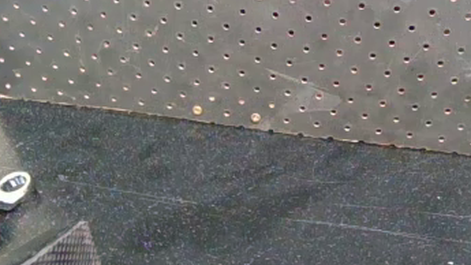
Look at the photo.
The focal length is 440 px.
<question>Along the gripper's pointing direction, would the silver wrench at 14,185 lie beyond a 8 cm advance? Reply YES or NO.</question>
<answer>YES</answer>
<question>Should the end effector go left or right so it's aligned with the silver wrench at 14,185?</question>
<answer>left</answer>
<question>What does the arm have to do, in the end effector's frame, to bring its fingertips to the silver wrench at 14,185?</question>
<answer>left 21.7 cm, down 13.5 cm, forward 16.7 cm</answer>
